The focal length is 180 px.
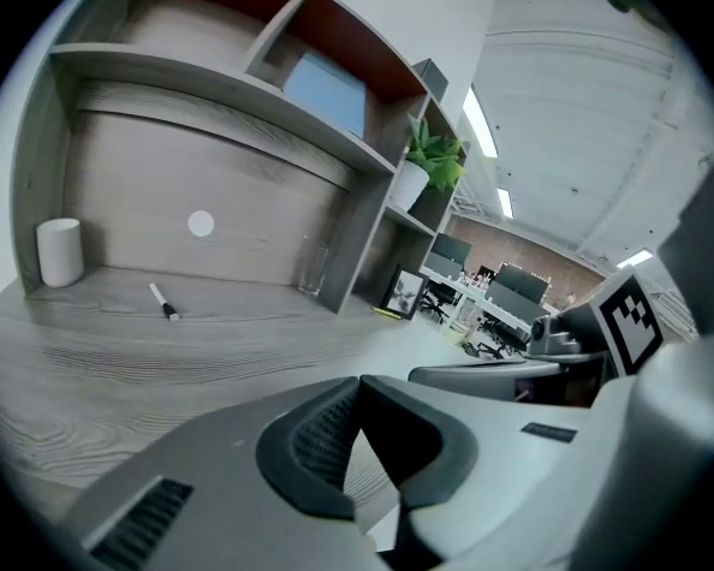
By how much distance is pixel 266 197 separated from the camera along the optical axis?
0.32 meters

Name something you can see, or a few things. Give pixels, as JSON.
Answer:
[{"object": "cup", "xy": [58, 251]}]

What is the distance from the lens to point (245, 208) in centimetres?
31.0

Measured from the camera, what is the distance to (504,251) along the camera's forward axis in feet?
12.43

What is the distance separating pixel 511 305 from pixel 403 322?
6.754 feet

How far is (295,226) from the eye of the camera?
15.35 inches

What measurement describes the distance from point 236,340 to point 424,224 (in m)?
0.56

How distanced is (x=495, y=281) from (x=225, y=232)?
8.233 feet

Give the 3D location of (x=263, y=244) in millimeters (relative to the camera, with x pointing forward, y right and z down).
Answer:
(367, -205, -90)

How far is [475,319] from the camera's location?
2300mm

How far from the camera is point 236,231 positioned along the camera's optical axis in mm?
319

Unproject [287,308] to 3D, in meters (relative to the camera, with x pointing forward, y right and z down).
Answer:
(0.357, -0.142, 0.047)

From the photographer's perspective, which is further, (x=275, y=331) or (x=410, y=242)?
(x=410, y=242)

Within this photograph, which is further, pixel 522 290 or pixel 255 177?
pixel 522 290

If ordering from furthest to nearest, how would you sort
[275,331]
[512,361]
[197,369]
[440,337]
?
[440,337] > [275,331] > [197,369] > [512,361]

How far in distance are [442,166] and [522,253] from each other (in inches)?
196.53

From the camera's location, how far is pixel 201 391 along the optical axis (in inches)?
5.46

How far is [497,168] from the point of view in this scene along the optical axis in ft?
7.57
